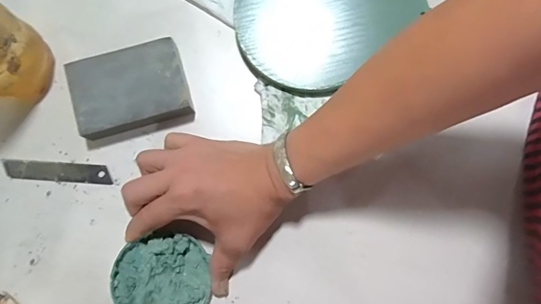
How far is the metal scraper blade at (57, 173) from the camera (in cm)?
34.8
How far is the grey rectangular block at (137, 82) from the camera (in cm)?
35.1
